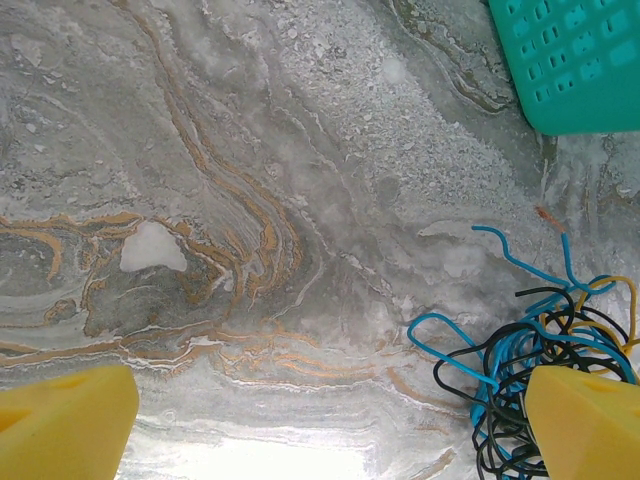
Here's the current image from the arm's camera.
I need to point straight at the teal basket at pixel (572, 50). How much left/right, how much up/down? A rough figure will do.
right by 10 centimeters, then up by 7 centimeters
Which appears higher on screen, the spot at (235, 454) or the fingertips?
the fingertips
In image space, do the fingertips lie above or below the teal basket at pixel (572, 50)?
below
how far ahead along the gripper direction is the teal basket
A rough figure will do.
roughly 11 centimeters
